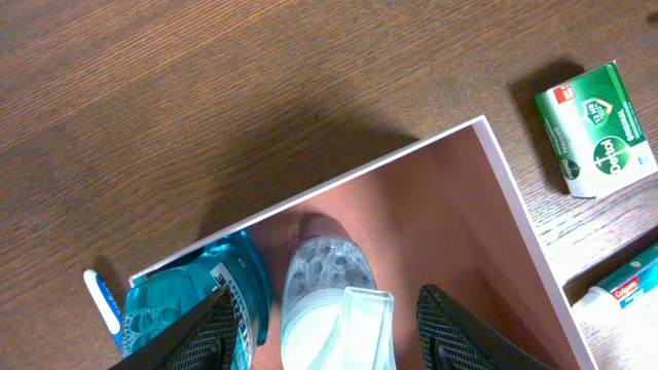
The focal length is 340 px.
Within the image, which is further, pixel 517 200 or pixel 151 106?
pixel 151 106

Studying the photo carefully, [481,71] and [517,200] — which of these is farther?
[481,71]

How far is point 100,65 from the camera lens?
0.245 metres

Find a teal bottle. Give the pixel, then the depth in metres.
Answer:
(176, 302), 0.123 metres

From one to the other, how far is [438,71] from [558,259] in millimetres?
178

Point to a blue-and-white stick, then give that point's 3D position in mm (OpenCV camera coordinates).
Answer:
(103,302), at (-161, 84, 235)

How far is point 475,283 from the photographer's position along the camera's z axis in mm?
258

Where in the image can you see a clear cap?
(328,276)

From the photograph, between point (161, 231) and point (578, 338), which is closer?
point (578, 338)

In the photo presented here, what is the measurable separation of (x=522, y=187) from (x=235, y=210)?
224 millimetres

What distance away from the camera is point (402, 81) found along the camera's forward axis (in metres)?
0.257

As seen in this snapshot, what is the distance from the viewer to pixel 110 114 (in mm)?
246

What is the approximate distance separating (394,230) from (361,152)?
0.065 meters

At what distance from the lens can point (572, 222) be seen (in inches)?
10.40

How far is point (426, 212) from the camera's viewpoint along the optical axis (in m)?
0.257

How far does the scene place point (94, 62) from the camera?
245 mm

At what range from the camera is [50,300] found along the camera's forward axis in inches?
9.60

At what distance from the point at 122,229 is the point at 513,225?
26.3 centimetres

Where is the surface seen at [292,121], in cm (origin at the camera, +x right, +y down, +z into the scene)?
(-2.8, -4.8, 25.2)

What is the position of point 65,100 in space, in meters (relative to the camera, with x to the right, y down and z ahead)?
(-0.195, -0.063, 0.244)
